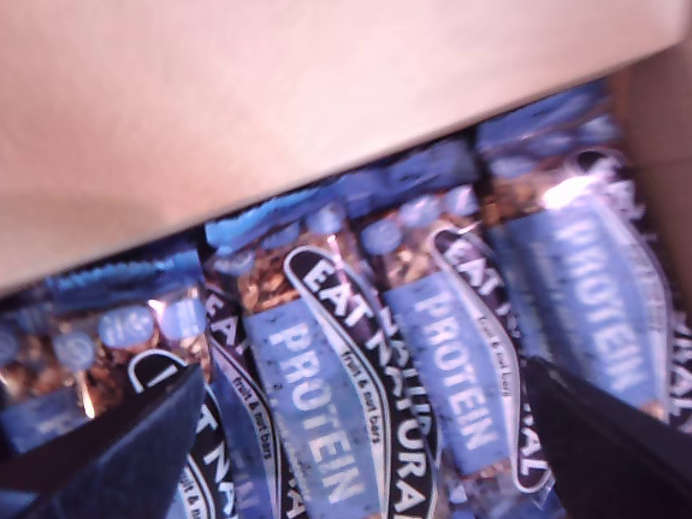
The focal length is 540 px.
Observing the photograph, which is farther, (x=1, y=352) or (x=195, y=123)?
(x=1, y=352)

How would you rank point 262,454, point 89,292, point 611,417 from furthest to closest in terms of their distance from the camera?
point 262,454 > point 89,292 > point 611,417

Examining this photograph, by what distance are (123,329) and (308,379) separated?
0.169 feet

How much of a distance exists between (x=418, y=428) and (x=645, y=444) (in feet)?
0.26

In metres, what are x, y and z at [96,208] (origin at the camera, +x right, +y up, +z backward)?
(-0.050, 0.010, -0.109)

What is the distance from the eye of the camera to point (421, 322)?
17.7 cm

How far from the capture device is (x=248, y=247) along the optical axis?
0.15 metres

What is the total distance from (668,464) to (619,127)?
11.6cm

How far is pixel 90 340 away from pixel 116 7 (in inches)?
3.33

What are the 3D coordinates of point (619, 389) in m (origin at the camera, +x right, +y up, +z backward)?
(0.082, -0.039, -0.164)

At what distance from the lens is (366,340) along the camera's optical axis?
15.5 cm

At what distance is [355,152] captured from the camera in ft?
0.39

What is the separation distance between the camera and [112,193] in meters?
0.11

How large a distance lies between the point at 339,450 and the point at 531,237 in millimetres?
84

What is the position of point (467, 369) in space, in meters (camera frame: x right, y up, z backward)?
(0.040, -0.036, -0.178)

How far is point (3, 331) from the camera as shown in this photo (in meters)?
0.15

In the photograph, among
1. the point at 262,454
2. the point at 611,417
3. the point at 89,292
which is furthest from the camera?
the point at 262,454

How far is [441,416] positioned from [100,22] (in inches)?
5.70

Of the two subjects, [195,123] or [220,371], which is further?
[220,371]

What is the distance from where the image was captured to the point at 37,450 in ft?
0.30

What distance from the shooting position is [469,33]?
11.2 centimetres

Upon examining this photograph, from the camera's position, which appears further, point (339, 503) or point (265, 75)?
point (339, 503)

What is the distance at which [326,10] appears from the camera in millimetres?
102
